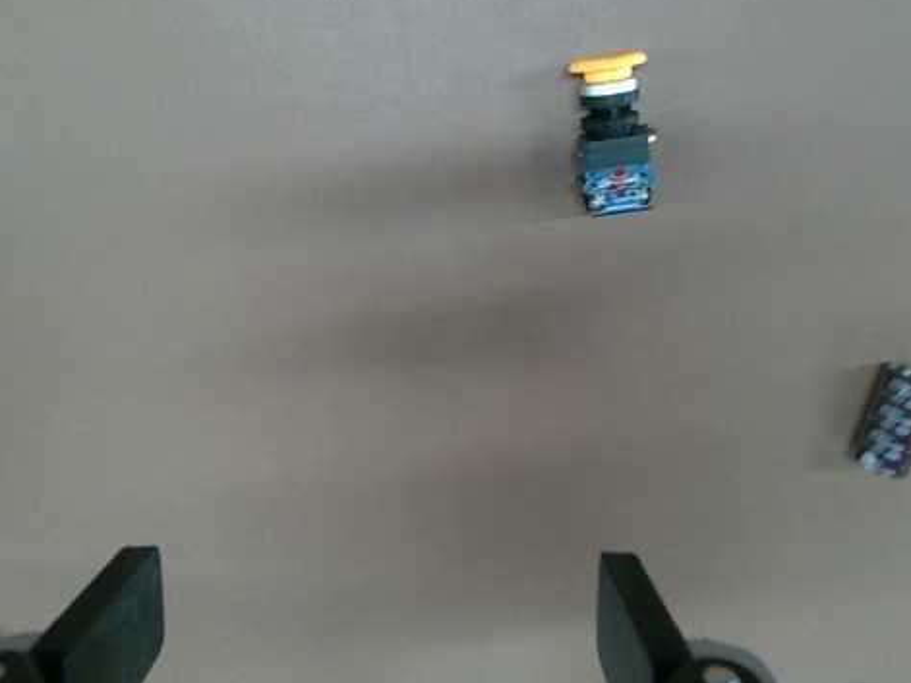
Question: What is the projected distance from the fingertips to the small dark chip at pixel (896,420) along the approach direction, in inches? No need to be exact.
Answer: approx. 10 in

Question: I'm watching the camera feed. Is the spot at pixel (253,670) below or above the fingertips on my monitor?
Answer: below

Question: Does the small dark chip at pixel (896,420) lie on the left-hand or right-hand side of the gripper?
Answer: right

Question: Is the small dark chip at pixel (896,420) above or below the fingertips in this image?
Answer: above

